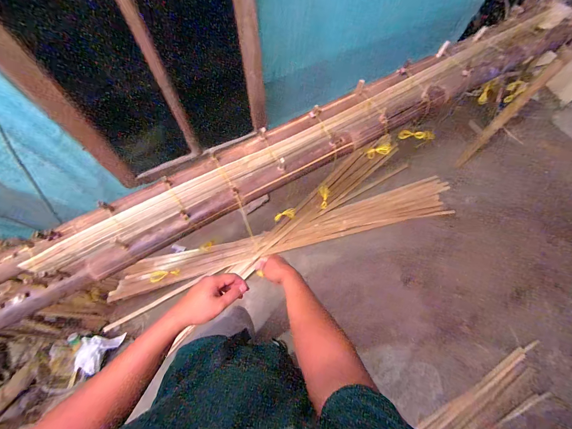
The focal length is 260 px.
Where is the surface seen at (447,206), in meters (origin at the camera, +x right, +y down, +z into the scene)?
(1.056, -0.049, 1.730)

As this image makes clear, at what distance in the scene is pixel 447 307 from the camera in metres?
1.505

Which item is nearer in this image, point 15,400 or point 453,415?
point 15,400

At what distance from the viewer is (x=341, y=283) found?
5.434ft

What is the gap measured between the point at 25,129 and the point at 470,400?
215.5 cm

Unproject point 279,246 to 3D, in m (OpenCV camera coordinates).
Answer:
(-0.036, 0.187, 1.551)

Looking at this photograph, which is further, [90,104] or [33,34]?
[90,104]

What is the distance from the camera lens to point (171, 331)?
446 millimetres

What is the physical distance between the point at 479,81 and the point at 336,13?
59.7cm

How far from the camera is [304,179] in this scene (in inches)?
64.37

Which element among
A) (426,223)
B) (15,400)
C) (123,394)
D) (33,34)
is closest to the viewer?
(123,394)

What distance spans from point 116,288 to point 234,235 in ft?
2.215

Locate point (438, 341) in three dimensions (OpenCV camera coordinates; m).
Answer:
(0.850, 0.707, 1.476)

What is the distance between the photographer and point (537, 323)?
1.338 m

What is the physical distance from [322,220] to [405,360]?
35.44 inches

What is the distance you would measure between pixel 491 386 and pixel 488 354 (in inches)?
6.10

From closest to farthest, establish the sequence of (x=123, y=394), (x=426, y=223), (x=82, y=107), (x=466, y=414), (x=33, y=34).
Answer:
(x=123, y=394) → (x=33, y=34) → (x=82, y=107) → (x=466, y=414) → (x=426, y=223)

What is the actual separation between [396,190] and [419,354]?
3.207ft

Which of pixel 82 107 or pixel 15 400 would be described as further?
pixel 15 400

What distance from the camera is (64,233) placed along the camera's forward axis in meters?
0.675

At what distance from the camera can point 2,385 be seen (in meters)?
1.186

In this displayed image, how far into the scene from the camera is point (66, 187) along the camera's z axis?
1.018 meters

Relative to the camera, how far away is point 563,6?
979 mm
